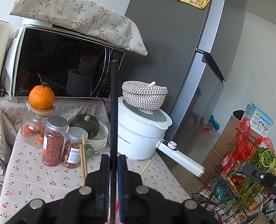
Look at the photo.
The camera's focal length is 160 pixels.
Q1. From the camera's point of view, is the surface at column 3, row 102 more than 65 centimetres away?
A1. no

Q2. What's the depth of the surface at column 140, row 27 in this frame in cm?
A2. 84.0 centimetres

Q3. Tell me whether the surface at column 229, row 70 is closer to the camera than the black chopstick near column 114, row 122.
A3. no

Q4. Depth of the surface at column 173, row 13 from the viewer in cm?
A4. 70.7 centimetres

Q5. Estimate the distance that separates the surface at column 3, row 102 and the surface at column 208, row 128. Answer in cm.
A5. 276.5 centimetres

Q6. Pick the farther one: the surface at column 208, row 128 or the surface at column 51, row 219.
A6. the surface at column 208, row 128

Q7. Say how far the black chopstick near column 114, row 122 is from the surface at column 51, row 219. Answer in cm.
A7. 8.0 centimetres

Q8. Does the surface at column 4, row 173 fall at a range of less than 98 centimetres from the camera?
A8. yes

